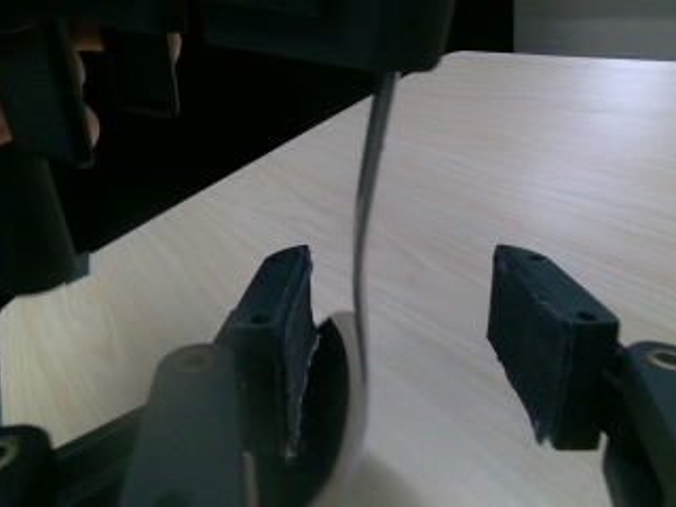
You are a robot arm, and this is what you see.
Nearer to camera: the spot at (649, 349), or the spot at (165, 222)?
The spot at (649, 349).
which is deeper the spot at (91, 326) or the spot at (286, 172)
The spot at (286, 172).
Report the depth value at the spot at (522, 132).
39.3 centimeters.
